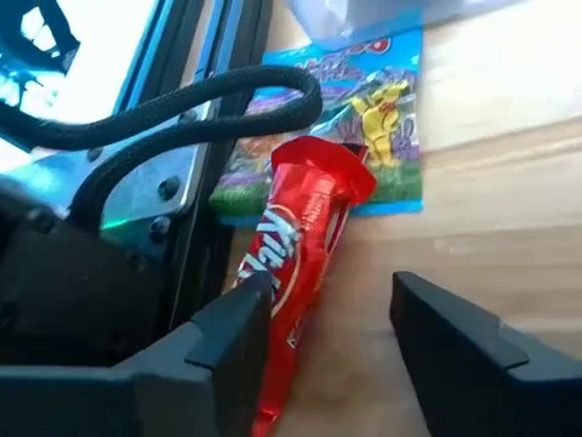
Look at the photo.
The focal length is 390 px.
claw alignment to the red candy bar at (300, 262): 0.011 m left, then 0.010 m up
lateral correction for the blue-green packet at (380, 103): 0.015 m right
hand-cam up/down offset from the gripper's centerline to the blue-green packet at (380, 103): 0.048 m up
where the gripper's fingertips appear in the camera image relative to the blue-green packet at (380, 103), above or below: below
